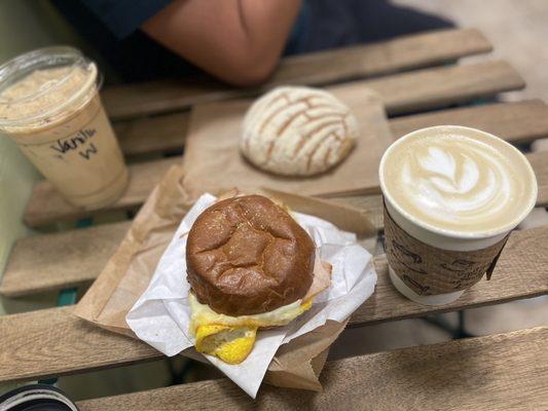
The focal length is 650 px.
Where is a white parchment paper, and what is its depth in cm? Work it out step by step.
Position in the image: (175, 307)
Endpoints: (125, 320), (374, 274)
Size in the image = √((374 - 125)² + (320 - 274)²) = 253 px
Physical size ≈ 18.4 cm
Depth = focal length · physical size / size in the image = 650 · 18.4 / 253 = 47.3 cm
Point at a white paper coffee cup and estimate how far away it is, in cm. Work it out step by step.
Position in the image: (441, 232)
Endpoints: (408, 296), (490, 136)
Size in the image = √((490 - 408)² + (296 - 136)²) = 180 px
Physical size ≈ 11.2 cm
Depth = focal length · physical size / size in the image = 650 · 11.2 / 180 = 40.4 cm
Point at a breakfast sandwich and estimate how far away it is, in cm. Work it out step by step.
Position in the image: (248, 273)
Endpoints: (219, 358), (272, 201)
Size in the image = √((272 - 219)² + (358 - 201)²) = 166 px
Physical size ≈ 11.3 cm
Depth = focal length · physical size / size in the image = 650 · 11.3 / 166 = 44.2 cm
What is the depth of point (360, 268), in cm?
47.9
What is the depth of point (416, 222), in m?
0.403
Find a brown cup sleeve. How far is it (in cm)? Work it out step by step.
Position in the image: (435, 262)
Endpoints: (386, 252), (490, 273)
Size in the image = √((490 - 386)² + (273 - 252)²) = 106 px
Physical size ≈ 7.1 cm
Depth = focal length · physical size / size in the image = 650 · 7.1 / 106 = 43.5 cm
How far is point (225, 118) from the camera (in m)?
0.690
